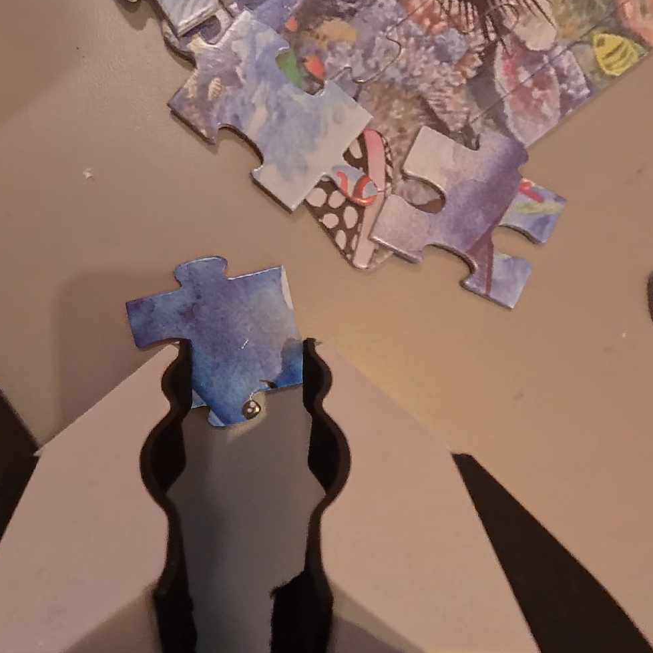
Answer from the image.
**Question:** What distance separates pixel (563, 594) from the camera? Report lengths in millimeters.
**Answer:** 72 millimeters

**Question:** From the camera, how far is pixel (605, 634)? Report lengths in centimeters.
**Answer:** 6.7 centimeters

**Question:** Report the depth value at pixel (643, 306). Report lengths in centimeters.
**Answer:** 17.2 centimeters

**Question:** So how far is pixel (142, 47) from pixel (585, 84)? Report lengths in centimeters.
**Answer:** 12.6 centimeters

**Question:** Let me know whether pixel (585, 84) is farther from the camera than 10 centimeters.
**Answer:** Yes

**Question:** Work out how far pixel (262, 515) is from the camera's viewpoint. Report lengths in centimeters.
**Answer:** 15.0 centimeters

